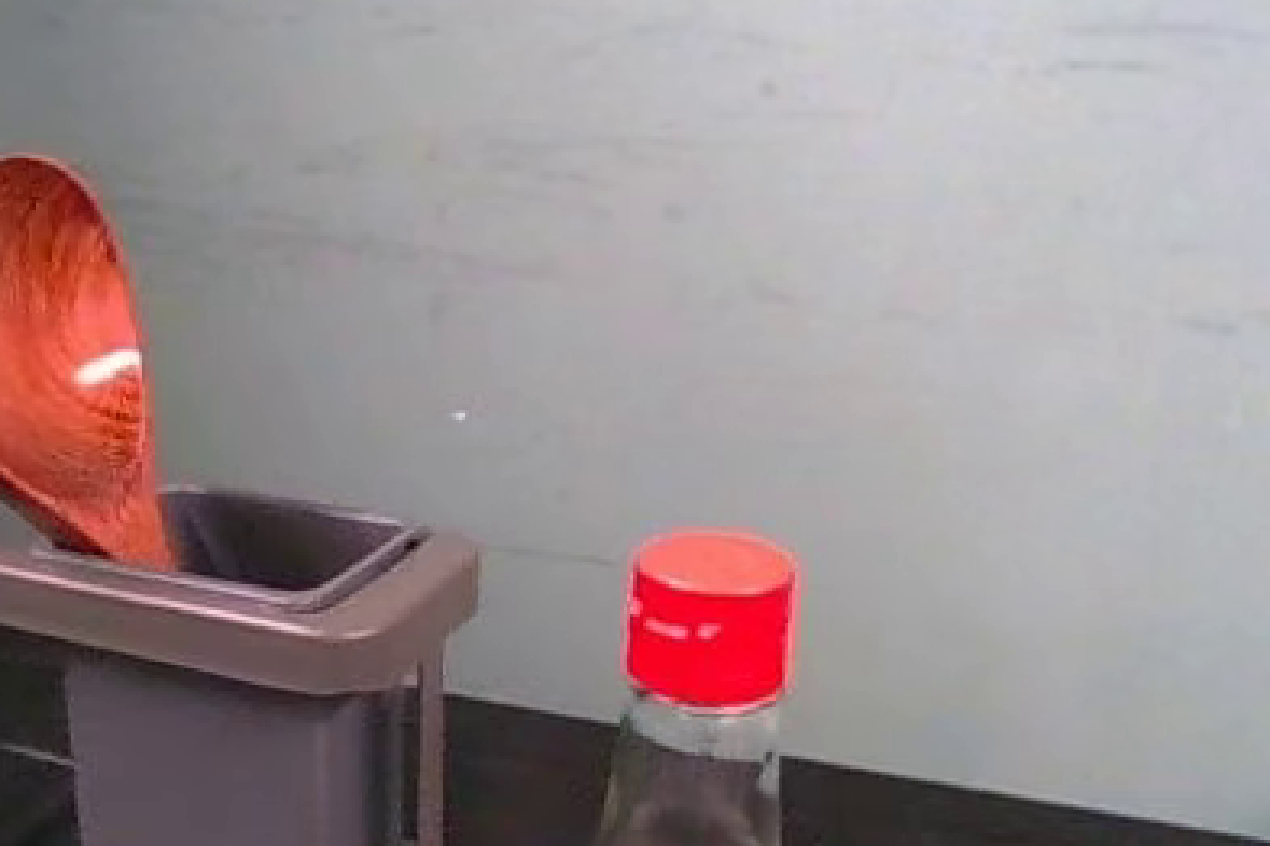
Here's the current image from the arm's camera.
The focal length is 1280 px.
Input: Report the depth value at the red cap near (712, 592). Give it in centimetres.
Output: Approximately 20.6 centimetres.
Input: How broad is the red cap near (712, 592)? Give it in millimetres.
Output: Approximately 27 millimetres.
